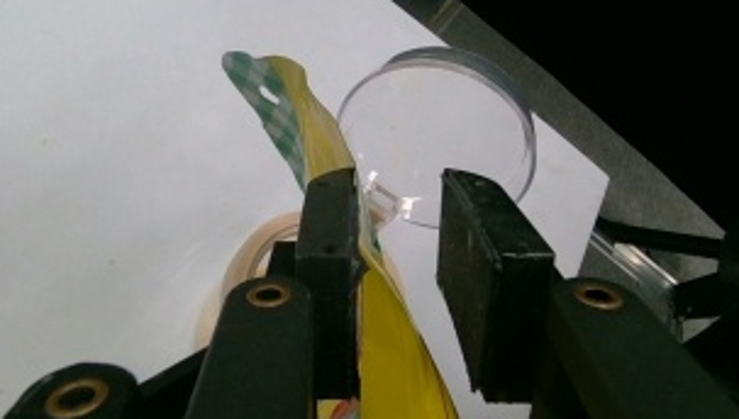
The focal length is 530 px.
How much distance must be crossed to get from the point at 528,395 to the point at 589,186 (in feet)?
1.351

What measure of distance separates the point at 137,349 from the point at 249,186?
11.6 cm

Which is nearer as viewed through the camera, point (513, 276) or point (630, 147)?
point (513, 276)

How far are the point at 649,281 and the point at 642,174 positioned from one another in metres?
0.297

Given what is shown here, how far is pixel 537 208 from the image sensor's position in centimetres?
42.7

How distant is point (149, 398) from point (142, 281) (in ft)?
0.771

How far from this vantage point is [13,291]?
25.2cm

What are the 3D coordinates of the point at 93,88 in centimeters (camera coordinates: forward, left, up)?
(31.1, 16.7, 7.3)

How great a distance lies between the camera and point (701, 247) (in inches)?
51.27

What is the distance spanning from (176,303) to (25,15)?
0.202 metres

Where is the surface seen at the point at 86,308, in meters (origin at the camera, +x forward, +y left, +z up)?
(0.263, 0.145, -0.051)

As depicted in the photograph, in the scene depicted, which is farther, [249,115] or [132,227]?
[249,115]

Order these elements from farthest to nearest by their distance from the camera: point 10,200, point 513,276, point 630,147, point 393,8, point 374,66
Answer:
point 630,147 → point 393,8 → point 374,66 → point 10,200 → point 513,276

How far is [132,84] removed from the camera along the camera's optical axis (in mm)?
322

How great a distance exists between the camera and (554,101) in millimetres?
1384

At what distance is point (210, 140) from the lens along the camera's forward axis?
33.0cm

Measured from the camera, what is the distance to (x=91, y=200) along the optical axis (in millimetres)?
285

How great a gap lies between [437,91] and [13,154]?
234mm

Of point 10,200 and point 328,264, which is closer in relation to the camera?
point 328,264

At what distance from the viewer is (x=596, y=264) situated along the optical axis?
1391mm

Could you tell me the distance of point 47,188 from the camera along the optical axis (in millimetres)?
278

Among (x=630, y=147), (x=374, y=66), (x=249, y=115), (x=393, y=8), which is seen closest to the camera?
(x=249, y=115)

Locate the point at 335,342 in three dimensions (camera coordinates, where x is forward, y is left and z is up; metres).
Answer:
(0.083, 0.005, -0.021)
